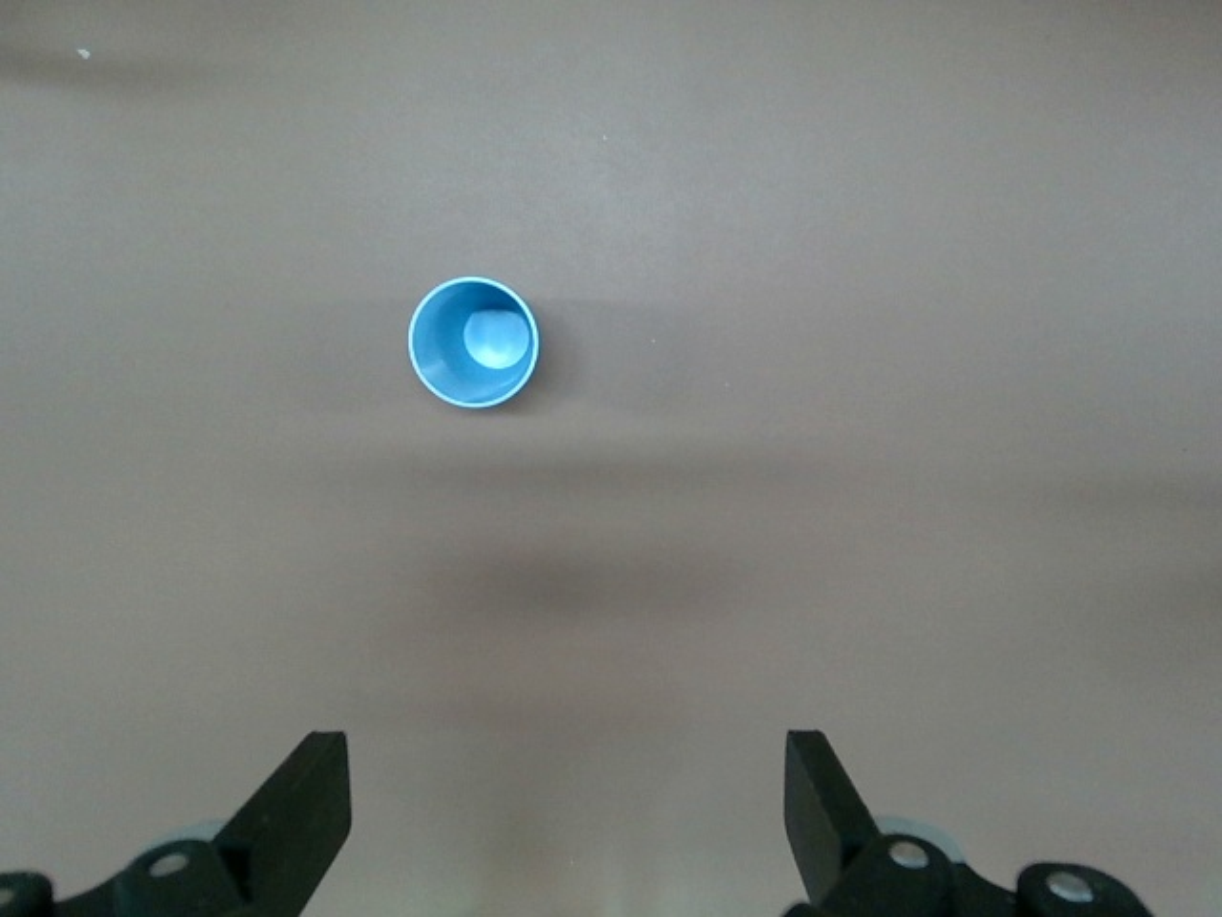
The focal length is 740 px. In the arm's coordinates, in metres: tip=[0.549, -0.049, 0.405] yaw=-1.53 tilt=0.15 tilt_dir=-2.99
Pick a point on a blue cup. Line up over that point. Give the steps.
Blue cup: at (472, 335)
Spot straight below the gripper: (593, 423)
Error right in the picture: about -0.085 m
Error up in the picture: about 0.066 m
Picture right, in the arm's axes = (cos(yaw), sin(yaw)) = (cos(-1.53), sin(-1.53)) = (0.041, -0.999)
Picture up, in the arm's axes = (-sin(yaw), cos(yaw)) = (0.999, 0.041)
Move = error right * picture right + error up * picture up = -0.085 * (0.041, -0.999) + 0.066 * (0.999, 0.041) = (0.062, 0.088) m
Goal = tip + move = (0.549, -0.049) + (0.062, 0.088) = (0.611, 0.039) m
Length of the move = sqrt(0.062^2 + 0.088^2) = 0.108 m
Lined up before the move (within 0.02 m)? 0.108 >= 0.02, so no
